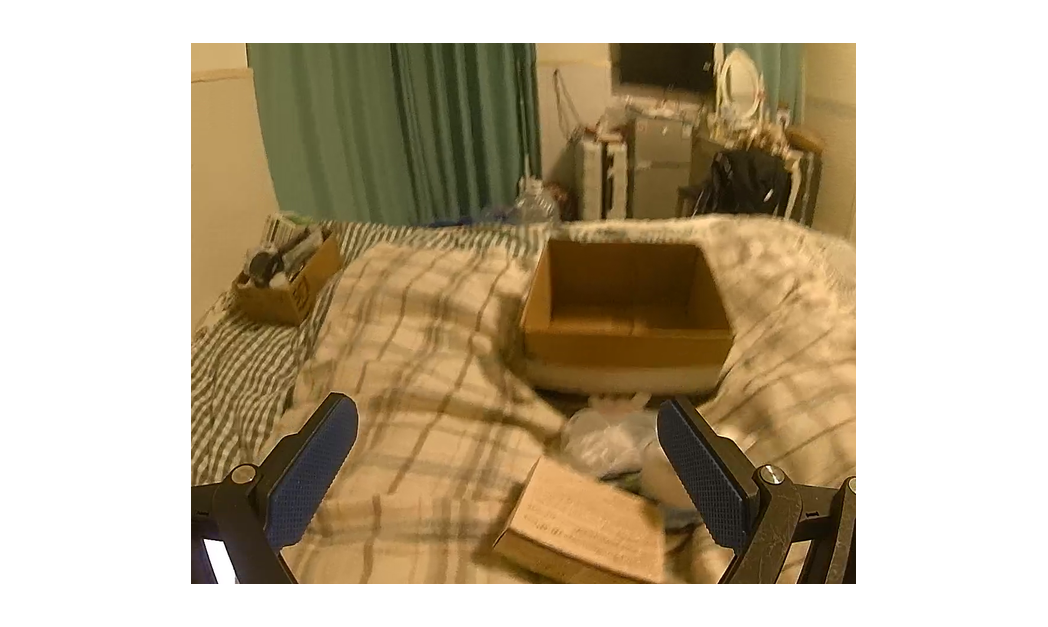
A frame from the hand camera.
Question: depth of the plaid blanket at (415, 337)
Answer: ~1.4 ft.

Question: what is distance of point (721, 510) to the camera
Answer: ~0.2 ft.

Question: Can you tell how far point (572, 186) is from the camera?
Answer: ~7.9 ft.

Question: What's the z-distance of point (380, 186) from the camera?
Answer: ~5.8 ft.

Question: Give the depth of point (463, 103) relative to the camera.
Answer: ~6.9 ft.

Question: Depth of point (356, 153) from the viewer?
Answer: ~4.8 ft.

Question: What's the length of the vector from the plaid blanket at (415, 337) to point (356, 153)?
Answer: ~4.7 ft.

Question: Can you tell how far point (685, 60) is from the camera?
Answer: ~6.1 ft.

